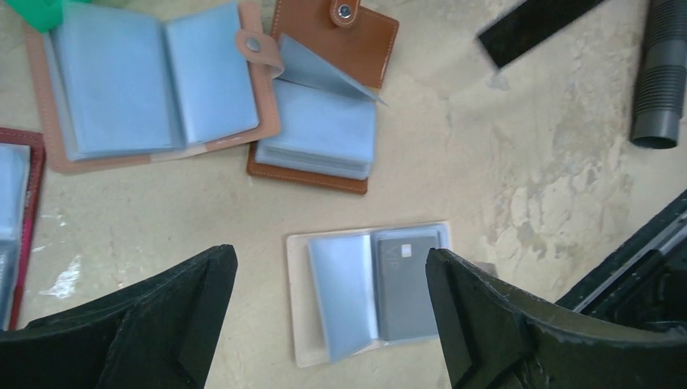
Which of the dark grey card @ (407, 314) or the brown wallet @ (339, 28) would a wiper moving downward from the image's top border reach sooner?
the brown wallet
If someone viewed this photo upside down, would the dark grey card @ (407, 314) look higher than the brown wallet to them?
yes
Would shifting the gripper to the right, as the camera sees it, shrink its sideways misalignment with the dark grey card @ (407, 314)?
yes
